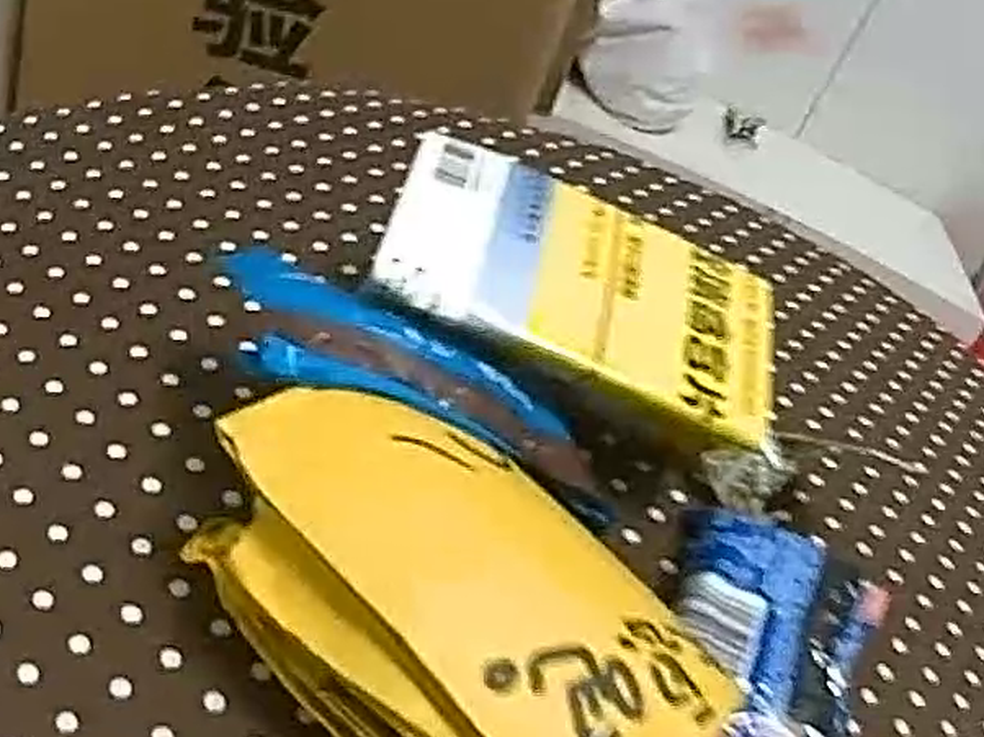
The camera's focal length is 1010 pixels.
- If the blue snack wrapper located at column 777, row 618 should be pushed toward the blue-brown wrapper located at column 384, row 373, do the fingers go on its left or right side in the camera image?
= right
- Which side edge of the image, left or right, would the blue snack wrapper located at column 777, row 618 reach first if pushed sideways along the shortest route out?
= right
